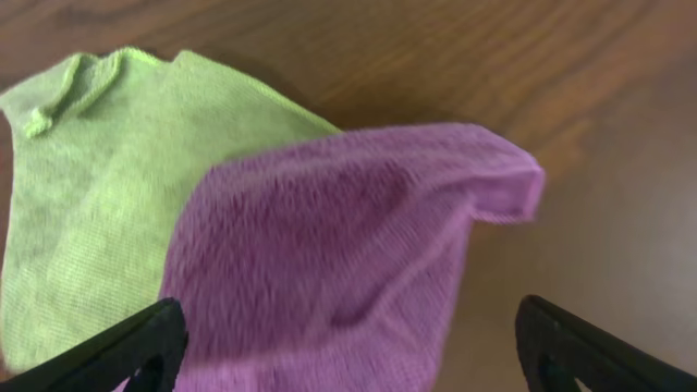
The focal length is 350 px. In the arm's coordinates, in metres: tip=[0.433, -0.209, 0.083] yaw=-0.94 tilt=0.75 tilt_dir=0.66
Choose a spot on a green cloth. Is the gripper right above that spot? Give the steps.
Green cloth: pixel (83, 268)
Going straight down, the gripper lands at: (347, 320)
Error right in the image ~ -0.120 m
Error up in the image ~ 0.021 m
Image right, in the arm's axes = (cos(yaw), sin(yaw)) = (cos(-0.94), sin(-0.94)) = (0.590, -0.808)
Image up, in the arm's axes = (-sin(yaw), cos(yaw)) = (0.808, 0.590)
Move = error right * image right + error up * image up = -0.120 * (0.590, -0.808) + 0.021 * (0.808, 0.590) = (-0.054, 0.109) m
New position = tip + move = (0.433, -0.209) + (-0.054, 0.109) = (0.379, -0.100) m
Distance to move = sqrt((-0.054)**2 + 0.109**2) = 0.122 m
Lined up (within 0.02 m)? 0.122 >= 0.02, so no
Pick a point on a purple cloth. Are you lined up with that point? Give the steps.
Purple cloth: pixel (316, 256)
Going straight down, the gripper lands at: (347, 320)
Error right in the image ~ -0.011 m
Error up in the image ~ 0.023 m
Image right, in the arm's axes = (cos(yaw), sin(yaw)) = (cos(-0.94), sin(-0.94)) = (0.590, -0.808)
Image up, in the arm's axes = (-sin(yaw), cos(yaw)) = (0.808, 0.590)
Move = error right * image right + error up * image up = -0.011 * (0.590, -0.808) + 0.023 * (0.808, 0.590) = (0.012, 0.022) m
New position = tip + move = (0.433, -0.209) + (0.012, 0.022) = (0.445, -0.187) m
Distance to move = sqrt(0.012**2 + 0.022**2) = 0.025 m
Lined up (within 0.02 m)? 0.025 >= 0.02, so no
